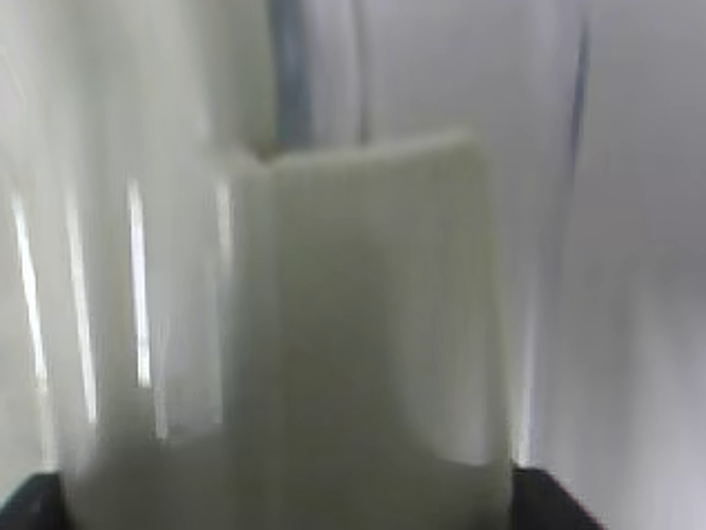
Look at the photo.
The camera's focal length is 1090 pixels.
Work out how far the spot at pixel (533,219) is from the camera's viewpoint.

16.7 cm.

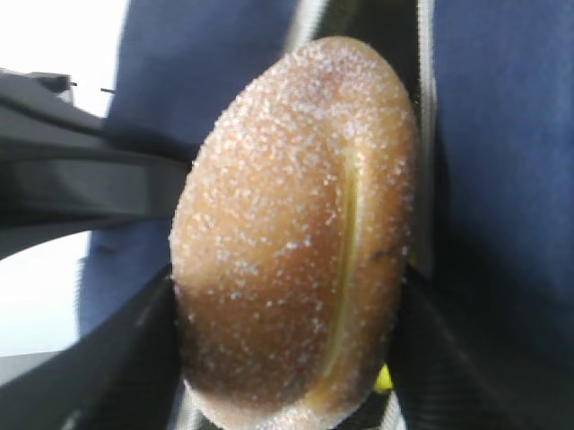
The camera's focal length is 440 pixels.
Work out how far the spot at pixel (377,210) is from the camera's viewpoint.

9.0 cm.

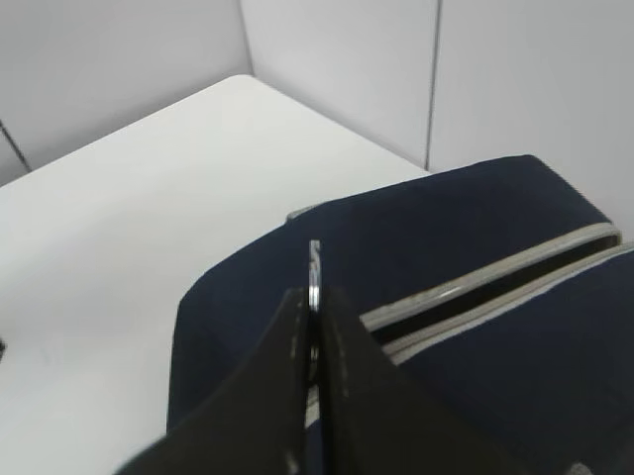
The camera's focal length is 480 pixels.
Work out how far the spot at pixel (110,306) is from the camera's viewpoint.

51.2 cm.

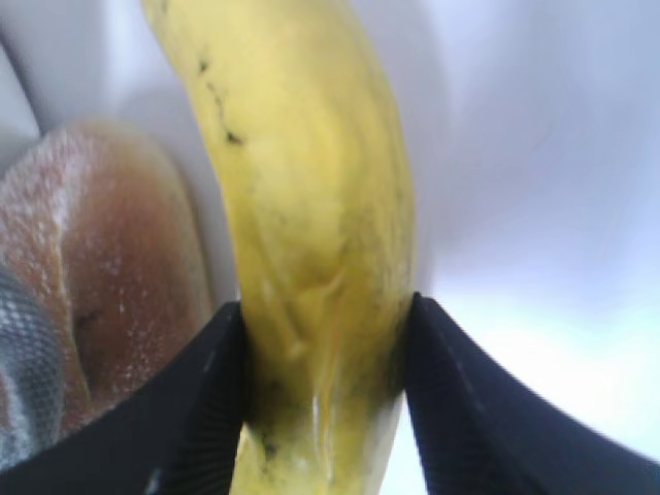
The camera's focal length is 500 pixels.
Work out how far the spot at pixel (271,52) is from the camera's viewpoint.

8.6 cm.

